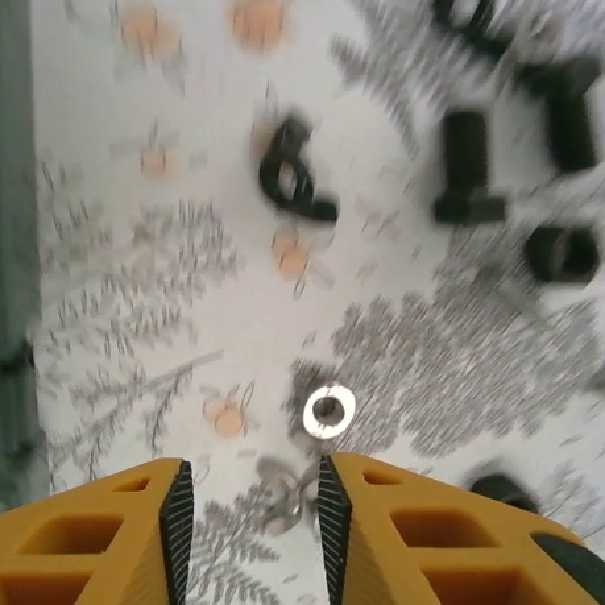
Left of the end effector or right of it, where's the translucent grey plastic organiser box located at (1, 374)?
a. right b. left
b
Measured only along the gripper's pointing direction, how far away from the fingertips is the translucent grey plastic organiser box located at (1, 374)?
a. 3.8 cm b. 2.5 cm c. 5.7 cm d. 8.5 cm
a
